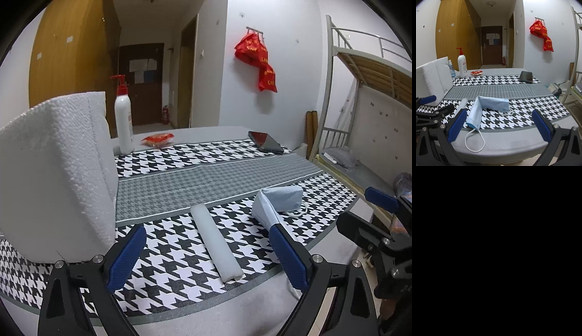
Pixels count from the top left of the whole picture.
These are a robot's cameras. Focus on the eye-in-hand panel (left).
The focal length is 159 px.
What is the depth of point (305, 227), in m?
0.193
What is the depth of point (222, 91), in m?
1.243
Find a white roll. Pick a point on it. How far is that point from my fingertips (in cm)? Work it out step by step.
Where the fingertips would meet: at (206, 221), depth ≈ 13.1 cm
White roll: at (215, 245), depth ≈ 16.2 cm
Ahead = object depth − fingertip depth = 16.2 − 13.1 = 3.1 cm
Right of the fingertips ≈ 1.0 cm
Down from the fingertips ≈ 3.6 cm
Straight-line distance = √(ahead² + right² + down²) = √(3.1² + 1.0² + 3.6²) = 4.9 cm
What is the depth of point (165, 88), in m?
3.231
